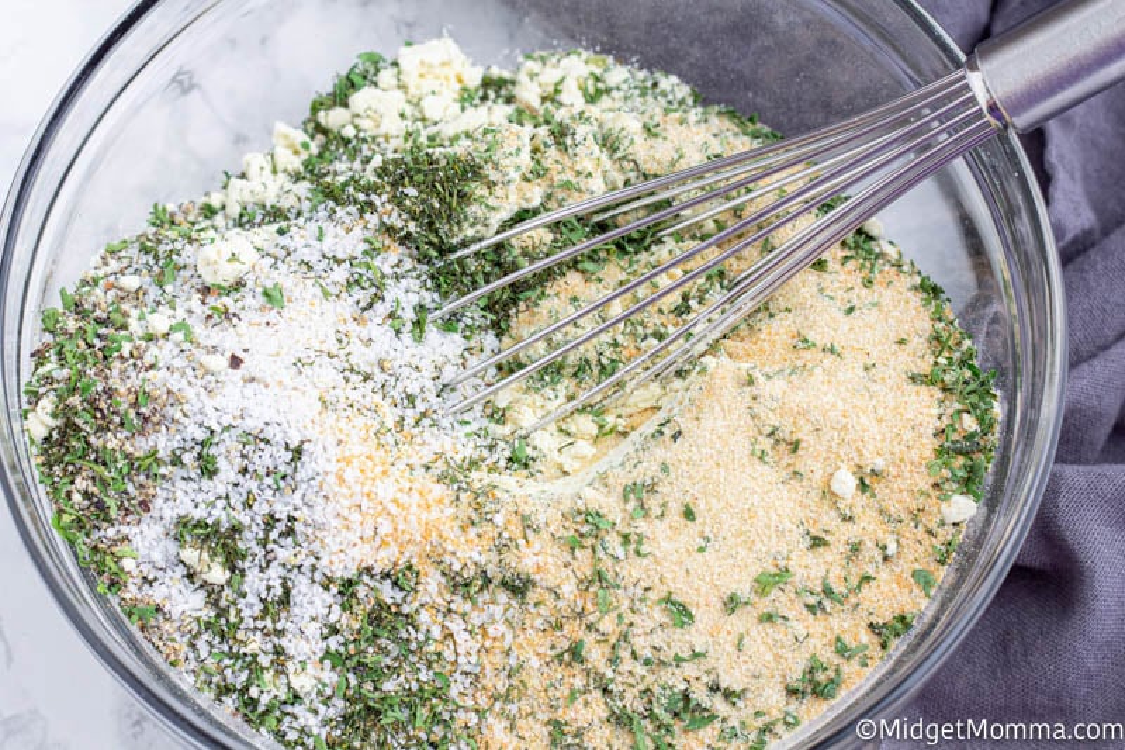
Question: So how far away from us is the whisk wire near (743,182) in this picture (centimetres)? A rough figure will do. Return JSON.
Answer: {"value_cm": 30}

